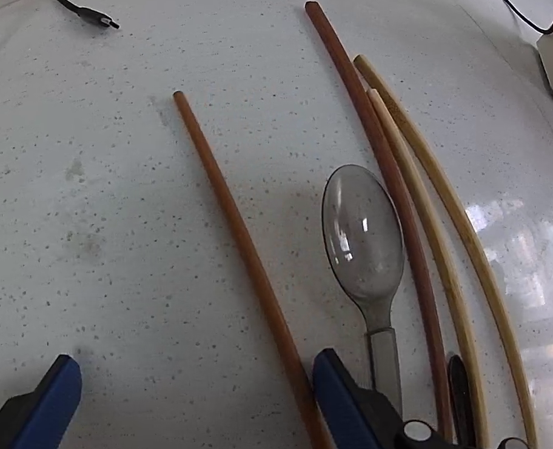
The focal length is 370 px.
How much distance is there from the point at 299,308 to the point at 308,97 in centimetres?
9.3

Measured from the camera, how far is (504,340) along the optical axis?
14.1 centimetres

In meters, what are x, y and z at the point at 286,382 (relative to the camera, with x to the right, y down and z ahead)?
(0.005, 0.053, 0.119)

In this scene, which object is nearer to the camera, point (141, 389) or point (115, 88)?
point (141, 389)

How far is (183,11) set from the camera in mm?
172

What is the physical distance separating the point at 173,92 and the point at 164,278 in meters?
0.082

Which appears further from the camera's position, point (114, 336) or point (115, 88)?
point (115, 88)

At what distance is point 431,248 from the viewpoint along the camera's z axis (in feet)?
0.483

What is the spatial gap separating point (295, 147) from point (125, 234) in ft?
0.248

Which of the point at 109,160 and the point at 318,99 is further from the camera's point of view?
the point at 318,99

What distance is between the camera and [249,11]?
0.180 m

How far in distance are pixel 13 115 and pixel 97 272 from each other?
9.0 cm

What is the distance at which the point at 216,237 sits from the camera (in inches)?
5.18

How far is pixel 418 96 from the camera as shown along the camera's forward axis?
18.0cm

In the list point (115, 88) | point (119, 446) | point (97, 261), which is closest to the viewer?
point (119, 446)

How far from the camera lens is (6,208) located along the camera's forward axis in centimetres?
11.9

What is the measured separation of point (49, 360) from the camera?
0.104 m

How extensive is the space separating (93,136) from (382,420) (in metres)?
0.143

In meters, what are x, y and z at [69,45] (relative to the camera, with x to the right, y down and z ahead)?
(-0.098, -0.095, 0.153)

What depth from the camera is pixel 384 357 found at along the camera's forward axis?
0.400 ft

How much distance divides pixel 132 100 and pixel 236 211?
68 millimetres

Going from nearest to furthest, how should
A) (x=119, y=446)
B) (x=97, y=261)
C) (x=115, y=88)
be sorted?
(x=119, y=446)
(x=97, y=261)
(x=115, y=88)

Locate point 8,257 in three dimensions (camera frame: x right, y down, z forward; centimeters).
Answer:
(-9.9, 1.0, 11.2)
